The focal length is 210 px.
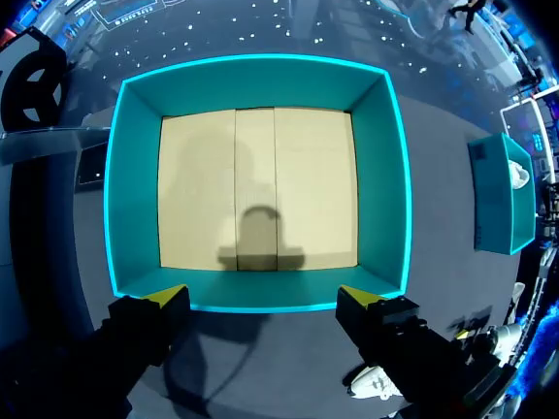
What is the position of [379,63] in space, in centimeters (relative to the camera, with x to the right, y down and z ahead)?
(24.4, -35.2, 35.7)

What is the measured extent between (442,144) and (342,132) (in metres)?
0.286

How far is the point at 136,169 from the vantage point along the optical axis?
25.2 cm

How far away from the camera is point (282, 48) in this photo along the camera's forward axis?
340 millimetres

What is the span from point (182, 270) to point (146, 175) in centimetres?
17.3

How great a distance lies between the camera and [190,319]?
0.323 m

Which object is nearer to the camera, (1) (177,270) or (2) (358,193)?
(1) (177,270)

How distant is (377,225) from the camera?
281 mm

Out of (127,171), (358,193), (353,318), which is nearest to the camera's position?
(353,318)

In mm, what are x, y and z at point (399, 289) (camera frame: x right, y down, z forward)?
(150, 98, 210)

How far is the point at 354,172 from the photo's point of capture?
13.57 inches

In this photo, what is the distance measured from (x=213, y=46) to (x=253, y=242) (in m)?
0.429

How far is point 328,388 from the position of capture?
1.116 feet

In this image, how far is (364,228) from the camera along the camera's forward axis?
1.060ft

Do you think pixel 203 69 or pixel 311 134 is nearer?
pixel 203 69

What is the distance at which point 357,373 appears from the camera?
346 millimetres

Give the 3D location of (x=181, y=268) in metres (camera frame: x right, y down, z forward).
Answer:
(-0.171, 0.103, 0.323)

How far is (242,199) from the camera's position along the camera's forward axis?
1.085ft

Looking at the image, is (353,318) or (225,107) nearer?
(353,318)

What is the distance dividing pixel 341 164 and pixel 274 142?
12.2 cm

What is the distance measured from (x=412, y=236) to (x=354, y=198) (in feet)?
0.528

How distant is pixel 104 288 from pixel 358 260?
1.777 ft

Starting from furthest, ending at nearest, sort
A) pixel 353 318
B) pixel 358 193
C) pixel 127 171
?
pixel 358 193 > pixel 127 171 > pixel 353 318
